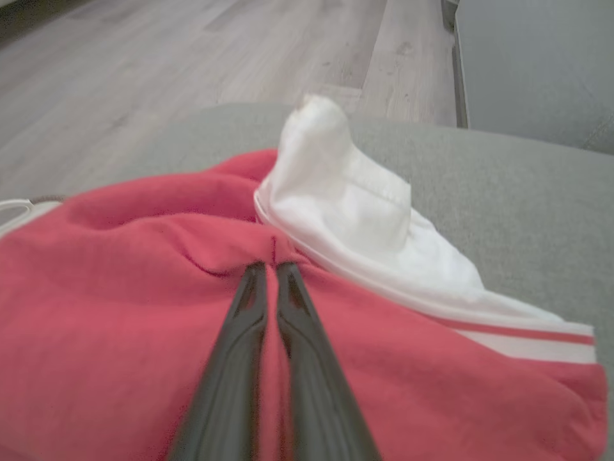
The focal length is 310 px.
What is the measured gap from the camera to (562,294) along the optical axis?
0.165 m

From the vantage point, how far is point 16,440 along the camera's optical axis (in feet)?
0.251

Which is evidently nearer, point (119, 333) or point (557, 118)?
point (119, 333)

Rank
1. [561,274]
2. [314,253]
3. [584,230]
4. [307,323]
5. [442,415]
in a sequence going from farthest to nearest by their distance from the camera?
1. [584,230]
2. [561,274]
3. [314,253]
4. [442,415]
5. [307,323]

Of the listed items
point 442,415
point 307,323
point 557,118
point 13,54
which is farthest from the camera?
point 13,54

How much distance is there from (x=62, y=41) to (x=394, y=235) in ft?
5.915

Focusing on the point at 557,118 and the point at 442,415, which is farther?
the point at 557,118

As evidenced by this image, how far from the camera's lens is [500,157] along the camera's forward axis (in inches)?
9.91

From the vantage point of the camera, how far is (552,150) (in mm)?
266

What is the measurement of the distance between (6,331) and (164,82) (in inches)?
47.36

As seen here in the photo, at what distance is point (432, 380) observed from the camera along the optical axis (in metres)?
0.102

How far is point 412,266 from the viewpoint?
16.1cm

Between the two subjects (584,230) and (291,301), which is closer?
(291,301)

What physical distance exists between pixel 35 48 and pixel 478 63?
5.615 feet

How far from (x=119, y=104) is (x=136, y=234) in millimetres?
1110

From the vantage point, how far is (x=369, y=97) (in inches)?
41.67

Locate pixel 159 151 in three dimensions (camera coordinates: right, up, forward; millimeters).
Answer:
(-123, 67, 252)

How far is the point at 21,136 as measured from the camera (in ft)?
2.769

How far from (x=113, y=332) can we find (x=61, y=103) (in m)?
1.252

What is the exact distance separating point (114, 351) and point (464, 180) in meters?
0.226

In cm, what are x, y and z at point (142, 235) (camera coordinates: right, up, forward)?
(-5.9, -0.2, 10.7)

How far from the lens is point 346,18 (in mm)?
1519

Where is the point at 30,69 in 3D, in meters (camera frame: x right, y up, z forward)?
(-1.093, 0.646, 1.110)
